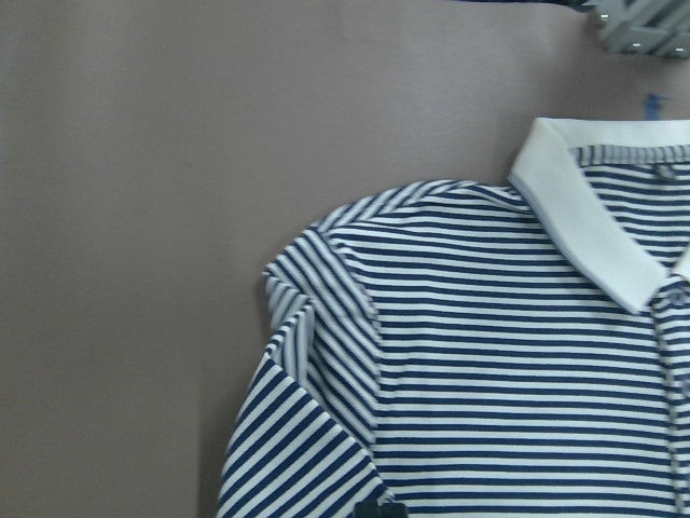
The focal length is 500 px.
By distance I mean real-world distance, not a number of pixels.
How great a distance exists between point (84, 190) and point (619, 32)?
317mm

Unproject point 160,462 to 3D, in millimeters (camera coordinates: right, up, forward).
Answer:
(-81, -88, 220)

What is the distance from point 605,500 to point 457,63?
0.251 meters

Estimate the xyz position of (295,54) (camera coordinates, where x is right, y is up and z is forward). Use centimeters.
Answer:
(-2.8, 11.6, 28.1)

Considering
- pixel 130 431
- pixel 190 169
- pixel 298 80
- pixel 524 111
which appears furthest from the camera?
pixel 524 111

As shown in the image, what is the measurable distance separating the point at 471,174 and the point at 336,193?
0.080 metres

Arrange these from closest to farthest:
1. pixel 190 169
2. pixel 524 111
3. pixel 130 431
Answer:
pixel 130 431
pixel 190 169
pixel 524 111

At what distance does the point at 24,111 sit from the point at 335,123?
0.156 m

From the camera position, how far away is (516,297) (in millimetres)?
271

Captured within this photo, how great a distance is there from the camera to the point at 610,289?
0.273 metres

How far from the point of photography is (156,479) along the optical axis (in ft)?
0.716

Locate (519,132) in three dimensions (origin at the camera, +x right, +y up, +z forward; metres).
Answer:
(0.103, 0.077, 0.297)

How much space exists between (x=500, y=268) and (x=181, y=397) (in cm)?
17.6

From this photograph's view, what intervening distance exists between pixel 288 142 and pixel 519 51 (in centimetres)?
15.9

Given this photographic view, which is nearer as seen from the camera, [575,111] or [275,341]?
[275,341]

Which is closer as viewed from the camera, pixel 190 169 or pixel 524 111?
pixel 190 169

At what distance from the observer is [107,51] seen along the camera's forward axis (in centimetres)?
26.1

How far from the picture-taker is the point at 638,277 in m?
0.279

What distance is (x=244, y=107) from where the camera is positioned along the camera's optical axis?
267 mm

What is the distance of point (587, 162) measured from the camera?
29.1 centimetres

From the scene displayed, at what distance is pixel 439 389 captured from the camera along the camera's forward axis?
249mm

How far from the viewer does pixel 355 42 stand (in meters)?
0.289

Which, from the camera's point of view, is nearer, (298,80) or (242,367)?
(242,367)
